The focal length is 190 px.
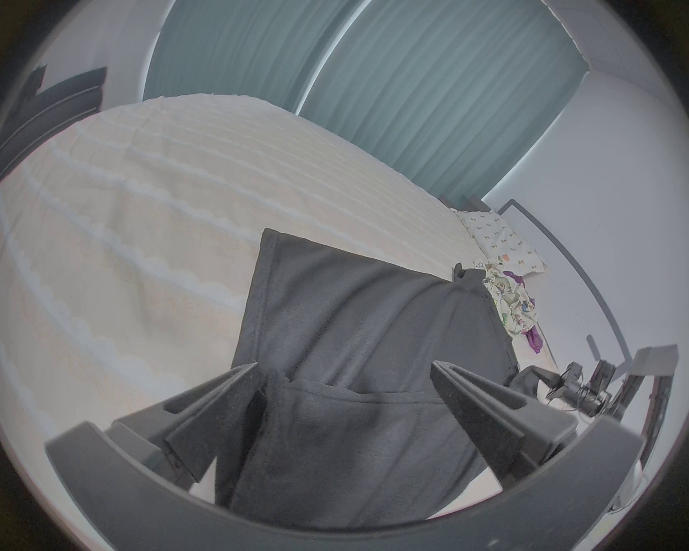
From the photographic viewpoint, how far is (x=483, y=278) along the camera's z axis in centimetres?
44.5

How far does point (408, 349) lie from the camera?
7.40 inches

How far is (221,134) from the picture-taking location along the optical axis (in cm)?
28.9

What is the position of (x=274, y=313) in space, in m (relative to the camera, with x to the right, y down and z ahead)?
(-0.054, 0.030, 0.139)

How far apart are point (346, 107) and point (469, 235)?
1229 mm

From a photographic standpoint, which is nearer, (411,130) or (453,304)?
(453,304)

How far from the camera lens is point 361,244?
0.278 m

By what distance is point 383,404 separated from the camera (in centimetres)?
13.2

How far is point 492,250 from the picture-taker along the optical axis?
94.5 centimetres

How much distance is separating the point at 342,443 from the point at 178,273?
175 millimetres

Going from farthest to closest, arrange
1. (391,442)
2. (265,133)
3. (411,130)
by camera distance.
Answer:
(411,130)
(265,133)
(391,442)

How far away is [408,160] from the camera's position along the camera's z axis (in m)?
1.329

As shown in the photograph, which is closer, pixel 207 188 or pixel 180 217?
pixel 180 217

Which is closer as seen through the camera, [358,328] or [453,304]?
[358,328]

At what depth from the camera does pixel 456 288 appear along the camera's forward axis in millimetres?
363

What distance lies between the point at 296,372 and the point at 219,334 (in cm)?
6.0

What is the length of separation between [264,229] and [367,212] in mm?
245

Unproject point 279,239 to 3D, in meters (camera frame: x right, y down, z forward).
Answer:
(-0.066, -0.038, 0.184)

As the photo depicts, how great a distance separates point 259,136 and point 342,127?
110.9 centimetres

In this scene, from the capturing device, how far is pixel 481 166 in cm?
129.3

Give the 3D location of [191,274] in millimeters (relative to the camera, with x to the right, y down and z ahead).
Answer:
(-122, -1, 124)

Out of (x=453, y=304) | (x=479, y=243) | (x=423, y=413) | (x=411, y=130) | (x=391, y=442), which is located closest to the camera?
(x=391, y=442)

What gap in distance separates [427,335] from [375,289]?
9.3cm
